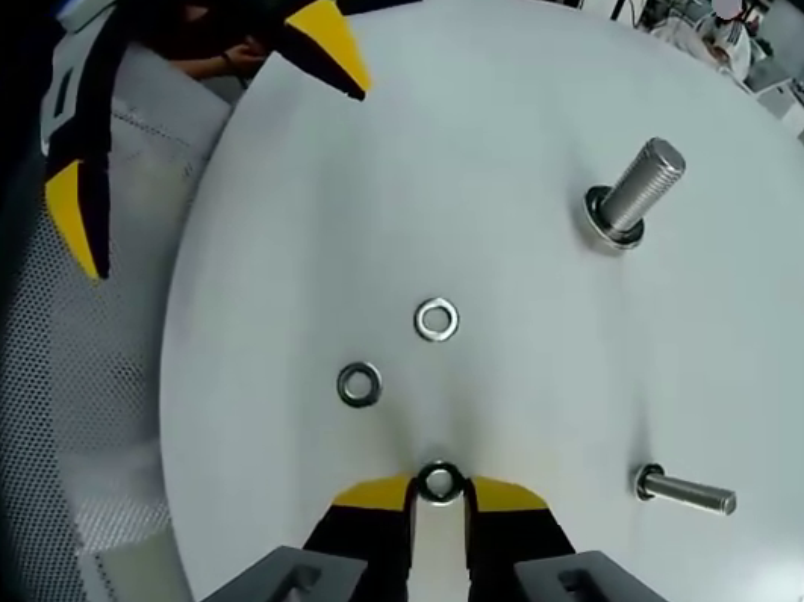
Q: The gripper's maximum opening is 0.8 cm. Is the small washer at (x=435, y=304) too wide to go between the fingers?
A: Yes
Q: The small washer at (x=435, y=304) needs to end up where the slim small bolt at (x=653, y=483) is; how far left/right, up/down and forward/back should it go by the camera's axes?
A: Right 9.6 cm, then down 7.8 cm, then back 2.8 cm
